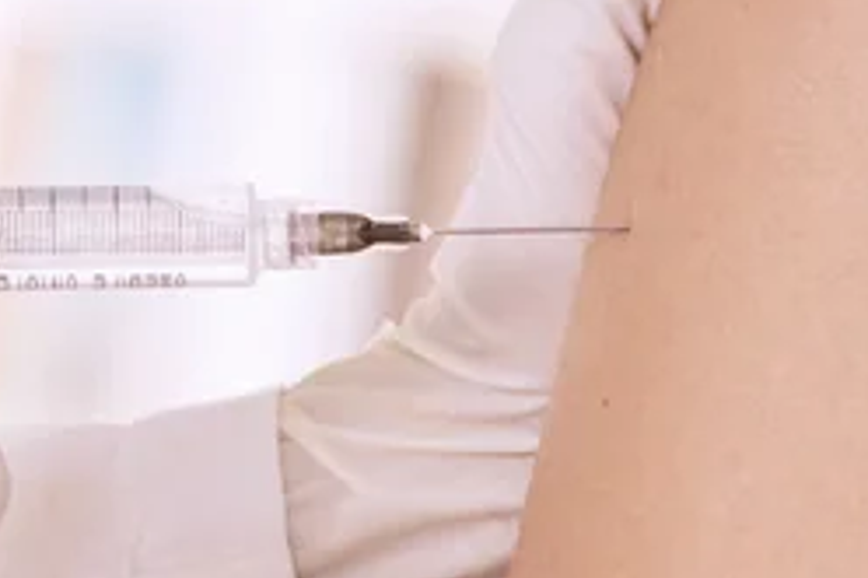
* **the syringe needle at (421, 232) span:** 0.047 metres
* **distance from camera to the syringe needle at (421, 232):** 0.459 metres
